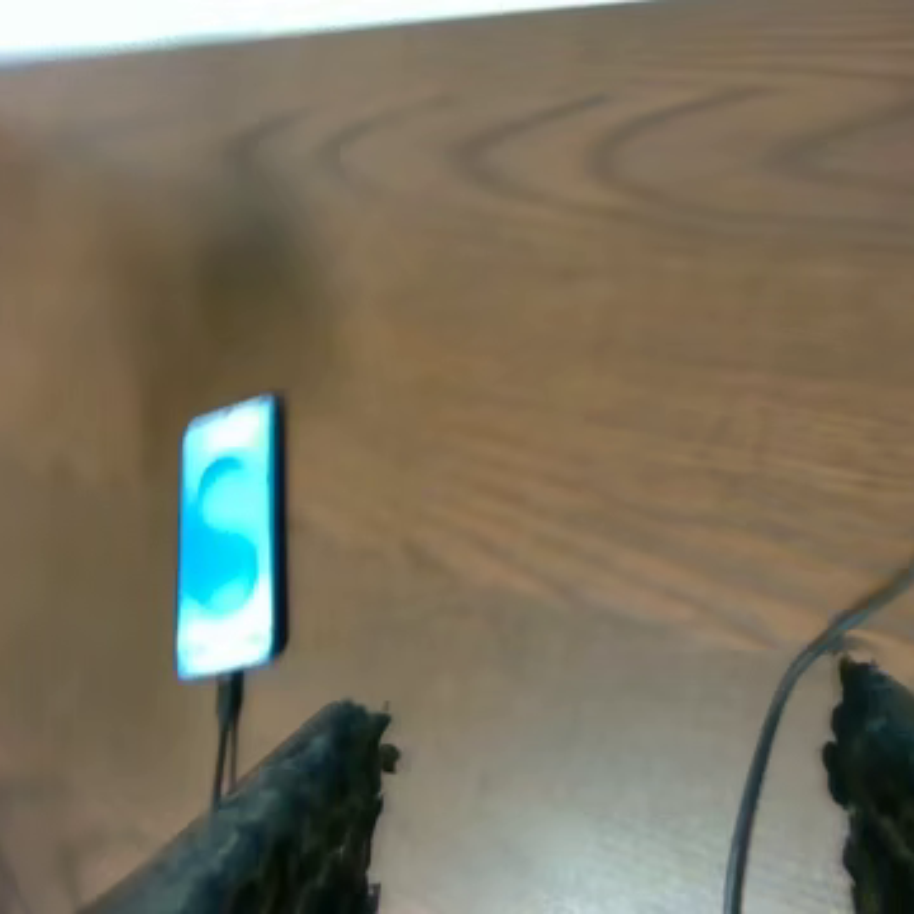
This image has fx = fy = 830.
Q: left/right distance from the fingertips to the phone
Measure in inches.
A: Left: 8.1 inches
Q: Find the depth of the phone. Measure in inches.
A: About 19.2 inches
